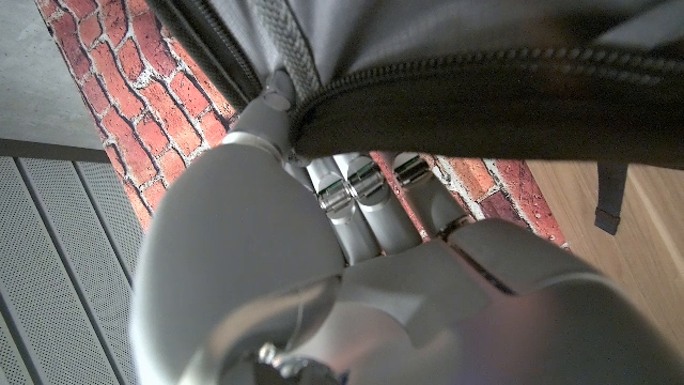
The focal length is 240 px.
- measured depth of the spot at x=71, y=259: 99.0 cm
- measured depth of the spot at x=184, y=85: 53.2 cm
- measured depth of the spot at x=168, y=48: 51.8 cm
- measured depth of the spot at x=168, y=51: 51.9 cm
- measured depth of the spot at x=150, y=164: 57.2 cm
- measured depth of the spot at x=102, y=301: 101.8 cm
